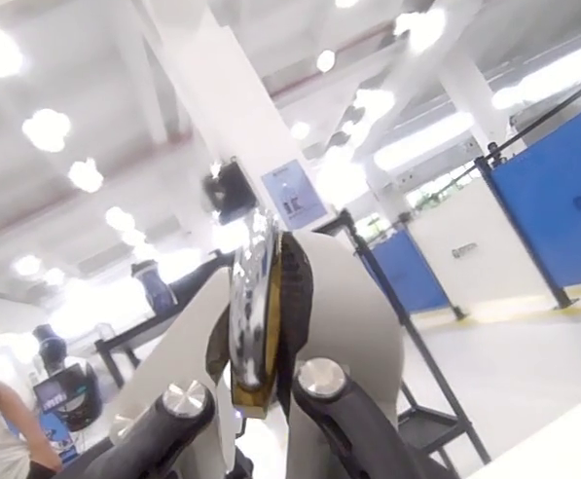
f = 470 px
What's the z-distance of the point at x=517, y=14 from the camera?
Its depth is about 6.34 metres.
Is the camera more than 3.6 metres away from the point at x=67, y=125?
yes
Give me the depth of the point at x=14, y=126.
Maybe 4.25 metres.
